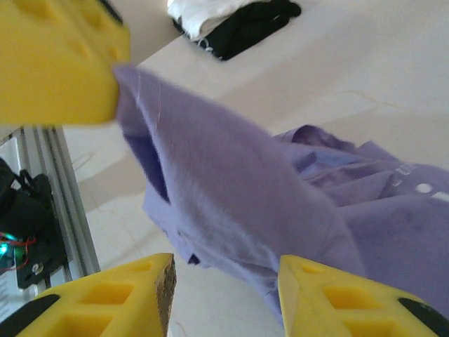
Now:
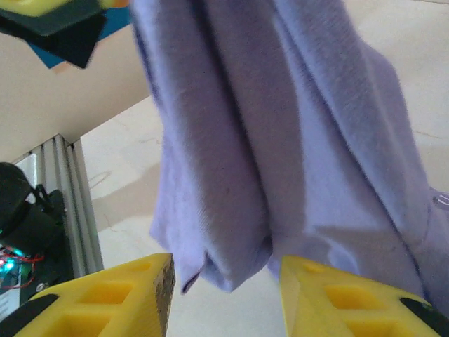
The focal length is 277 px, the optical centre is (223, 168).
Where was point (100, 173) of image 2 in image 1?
[84, 153]
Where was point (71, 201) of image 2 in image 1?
[57, 184]
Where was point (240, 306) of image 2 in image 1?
[221, 274]
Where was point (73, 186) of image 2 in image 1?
[57, 169]
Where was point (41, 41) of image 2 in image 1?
moved
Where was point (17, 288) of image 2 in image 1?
[14, 270]
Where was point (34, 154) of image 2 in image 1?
[15, 138]
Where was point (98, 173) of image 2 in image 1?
[82, 154]
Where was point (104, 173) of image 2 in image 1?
[87, 154]
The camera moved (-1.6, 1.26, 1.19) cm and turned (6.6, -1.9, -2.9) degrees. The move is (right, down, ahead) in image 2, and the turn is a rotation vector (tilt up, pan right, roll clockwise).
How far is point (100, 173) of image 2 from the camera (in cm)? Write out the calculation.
In image 1: (84, 153)
Lens distortion: small
Corrected for the turn = (84, 153) rotated by (-6.6, 1.9, 2.9) degrees = (96, 178)
Parallax in y = 178 - 173 = 5 px, too small to triangulate
Depth ~ 48.8 cm
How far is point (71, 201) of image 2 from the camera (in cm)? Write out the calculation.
In image 1: (57, 184)
Lens distortion: small
Corrected for the turn = (57, 184) rotated by (-6.6, 1.9, 2.9) degrees = (66, 208)
Parallax in y = 208 - 201 = 7 px, too small to triangulate
Depth ~ 46.0 cm
